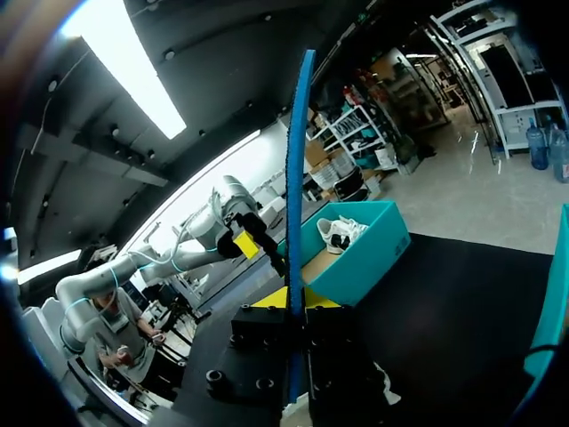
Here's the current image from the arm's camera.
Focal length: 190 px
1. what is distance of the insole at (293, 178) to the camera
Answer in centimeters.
About 8.3 centimeters.
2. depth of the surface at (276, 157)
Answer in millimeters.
About 4619 millimeters.
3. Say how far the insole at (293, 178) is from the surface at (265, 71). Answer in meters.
About 4.580 meters.
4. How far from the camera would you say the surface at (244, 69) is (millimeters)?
About 2745 millimeters.
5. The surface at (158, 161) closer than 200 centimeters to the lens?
No.
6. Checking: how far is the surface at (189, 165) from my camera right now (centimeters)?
About 408.3 centimeters.
